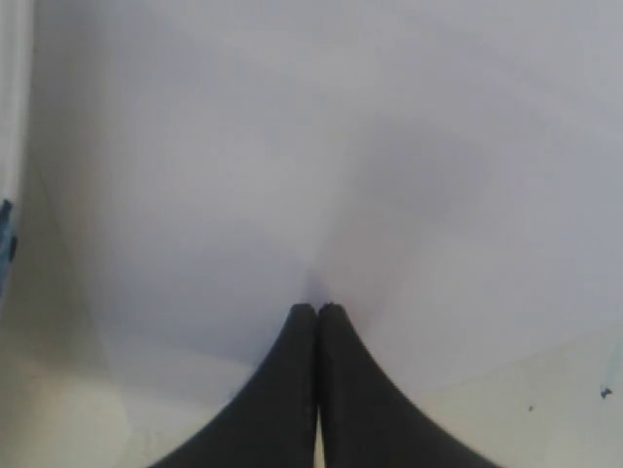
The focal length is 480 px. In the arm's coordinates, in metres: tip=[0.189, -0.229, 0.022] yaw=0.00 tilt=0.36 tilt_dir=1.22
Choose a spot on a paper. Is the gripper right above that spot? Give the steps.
Paper: at (293, 146)
Spot straight below the gripper: (313, 335)
Error right in the picture ≈ -0.006 m
Error up in the picture ≈ 0.048 m
Picture right, in the arm's axes = (cos(yaw), sin(yaw)) = (cos(0.00), sin(0.00)) = (1.000, 0.000)
Picture up, in the arm's axes = (-sin(yaw), cos(yaw)) = (0.000, 1.000)
Move = error right × picture right + error up × picture up = -0.006 × (1.000, 0.000) + 0.048 × (0.000, 1.000) = (-0.006, 0.048) m
Target = tip + move = (0.189, -0.229) + (-0.006, 0.048) = (0.183, -0.181) m
Length of the move = √((-0.006)² + 0.048²) = 0.048 m
Lined up (within 0.02 m)? 0.048 ≥ 0.02, so no
